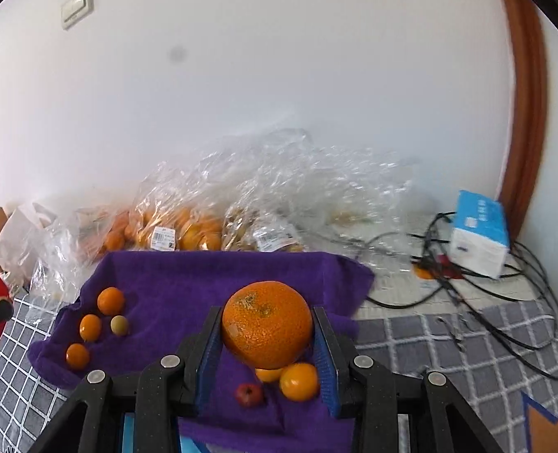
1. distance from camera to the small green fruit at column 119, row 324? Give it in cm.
23.7 centimetres.
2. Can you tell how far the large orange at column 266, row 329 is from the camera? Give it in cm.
9.4 centimetres.
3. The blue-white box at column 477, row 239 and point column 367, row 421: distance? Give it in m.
0.316 metres.
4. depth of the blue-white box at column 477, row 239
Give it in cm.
25.5 centimetres.
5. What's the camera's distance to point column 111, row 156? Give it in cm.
41.9 centimetres.
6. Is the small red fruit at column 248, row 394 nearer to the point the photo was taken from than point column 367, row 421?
No.
